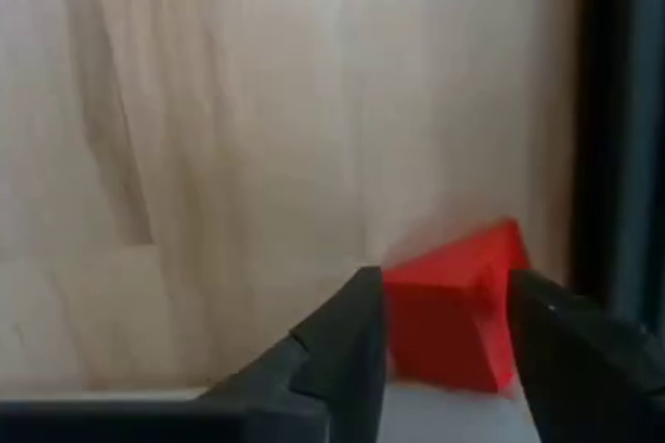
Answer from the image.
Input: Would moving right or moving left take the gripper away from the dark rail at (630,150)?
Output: Left
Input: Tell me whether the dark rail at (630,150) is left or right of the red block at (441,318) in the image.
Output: Right
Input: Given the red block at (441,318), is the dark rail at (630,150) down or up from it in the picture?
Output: Up
